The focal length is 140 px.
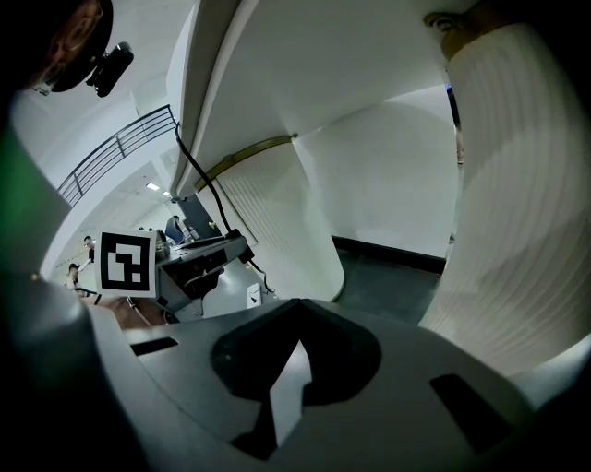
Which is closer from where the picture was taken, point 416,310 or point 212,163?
point 212,163

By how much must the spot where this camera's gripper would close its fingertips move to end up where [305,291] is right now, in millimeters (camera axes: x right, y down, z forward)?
(38, 191, 447)

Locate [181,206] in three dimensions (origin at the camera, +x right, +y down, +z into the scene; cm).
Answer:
(-173.0, -39.0, 171.6)

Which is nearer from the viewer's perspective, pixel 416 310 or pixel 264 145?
pixel 264 145

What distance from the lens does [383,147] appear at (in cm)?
40.9

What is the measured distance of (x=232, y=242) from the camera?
20.0 cm

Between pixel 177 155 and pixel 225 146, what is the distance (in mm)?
88

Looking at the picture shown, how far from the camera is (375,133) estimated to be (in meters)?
0.396

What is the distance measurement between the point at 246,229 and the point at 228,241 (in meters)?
0.216

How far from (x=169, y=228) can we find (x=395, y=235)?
2.866 metres

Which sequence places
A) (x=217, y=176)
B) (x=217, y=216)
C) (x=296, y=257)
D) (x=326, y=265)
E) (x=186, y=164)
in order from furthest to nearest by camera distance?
(x=326, y=265) > (x=296, y=257) > (x=217, y=216) > (x=217, y=176) > (x=186, y=164)

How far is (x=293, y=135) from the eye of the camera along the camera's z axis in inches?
16.43

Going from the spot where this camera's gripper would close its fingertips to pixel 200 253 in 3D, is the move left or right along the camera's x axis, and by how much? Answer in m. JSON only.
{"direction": "left", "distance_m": 0.116}

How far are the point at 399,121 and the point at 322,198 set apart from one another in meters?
0.554

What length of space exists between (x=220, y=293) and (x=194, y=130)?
1.332 metres

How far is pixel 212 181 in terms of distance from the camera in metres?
0.332

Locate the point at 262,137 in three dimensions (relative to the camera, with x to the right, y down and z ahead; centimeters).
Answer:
(-8.5, -23.4, 29.8)

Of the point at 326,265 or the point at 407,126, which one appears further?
the point at 326,265

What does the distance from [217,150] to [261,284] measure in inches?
38.16

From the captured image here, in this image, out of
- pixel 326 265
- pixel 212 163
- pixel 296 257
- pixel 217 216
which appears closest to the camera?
pixel 212 163

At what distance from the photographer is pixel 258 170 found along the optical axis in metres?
0.347

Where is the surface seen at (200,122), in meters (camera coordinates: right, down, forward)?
(-0.110, -0.126, 0.114)

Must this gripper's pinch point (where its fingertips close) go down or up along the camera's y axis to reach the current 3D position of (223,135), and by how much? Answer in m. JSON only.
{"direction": "up", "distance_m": 0.200}

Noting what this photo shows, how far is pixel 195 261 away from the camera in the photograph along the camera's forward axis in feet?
0.488

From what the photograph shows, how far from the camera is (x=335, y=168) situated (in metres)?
0.619

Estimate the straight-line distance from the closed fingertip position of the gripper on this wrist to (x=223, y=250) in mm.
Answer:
128

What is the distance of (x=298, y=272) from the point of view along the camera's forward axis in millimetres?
507
